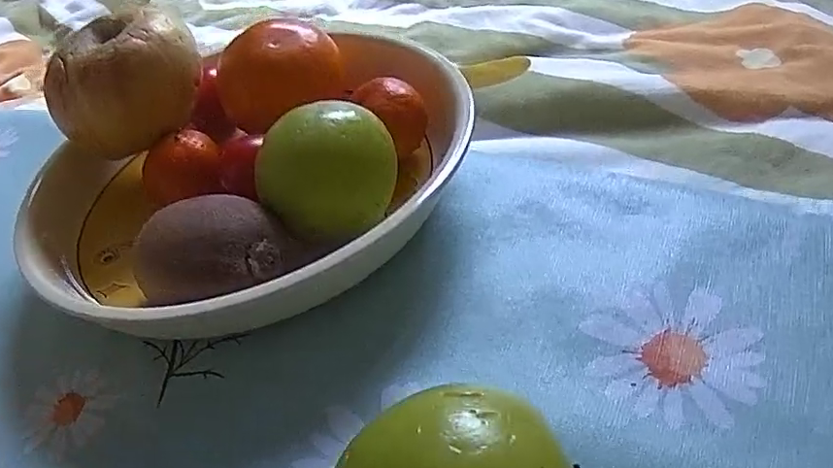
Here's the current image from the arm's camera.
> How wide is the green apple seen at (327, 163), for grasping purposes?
~2.0 in
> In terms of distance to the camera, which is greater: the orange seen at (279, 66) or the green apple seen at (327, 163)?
the orange
